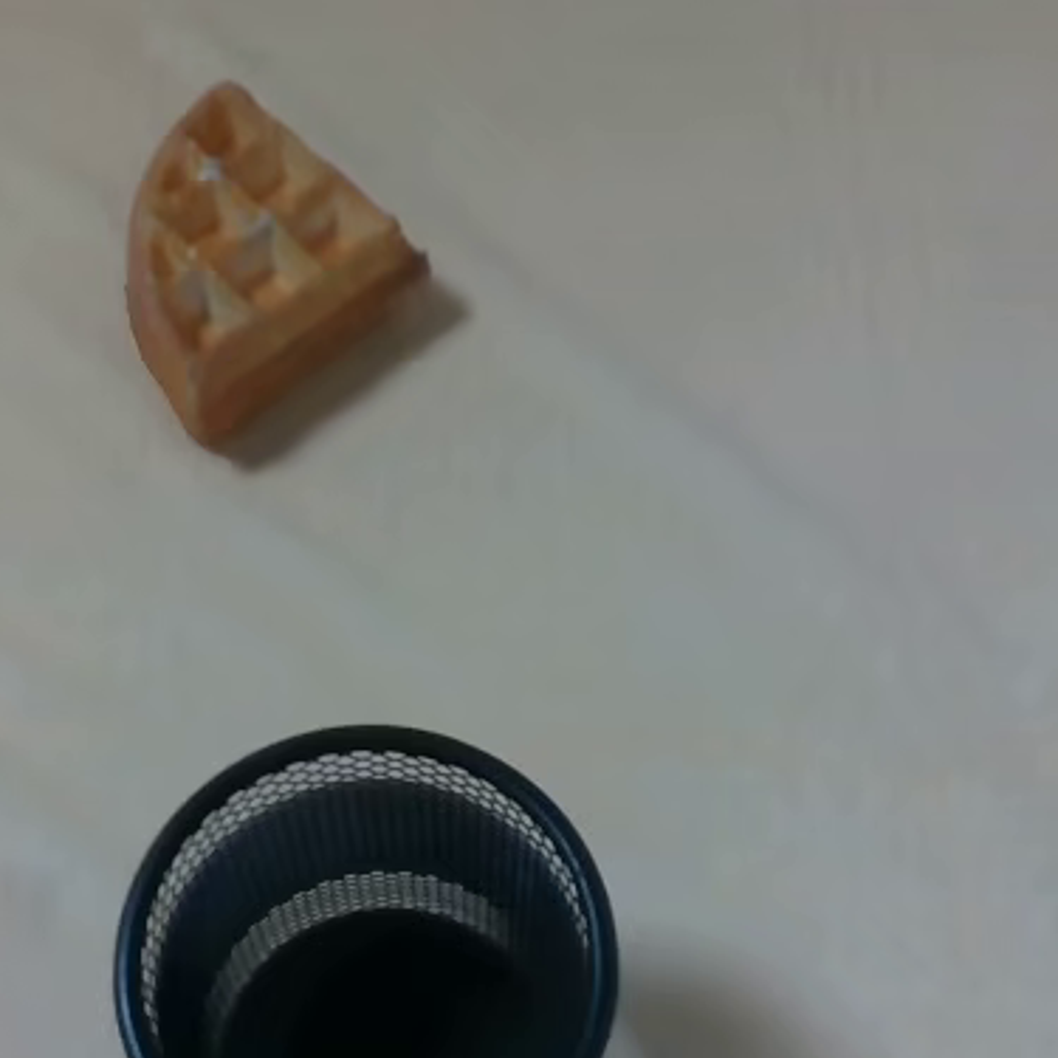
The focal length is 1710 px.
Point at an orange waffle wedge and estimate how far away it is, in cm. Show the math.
Pixel: (263, 260)
Edge pixels: (142, 357), (331, 167)
Size in pixels = √((331 − 142)² + (357 − 167)²) = 268 px
Physical size ≈ 7.4 cm
Depth = focal length × physical size / size in pixels = 1710 × 7.4 / 268 = 47.2 cm
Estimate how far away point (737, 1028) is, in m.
0.398
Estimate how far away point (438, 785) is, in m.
0.340
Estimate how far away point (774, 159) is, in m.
0.525
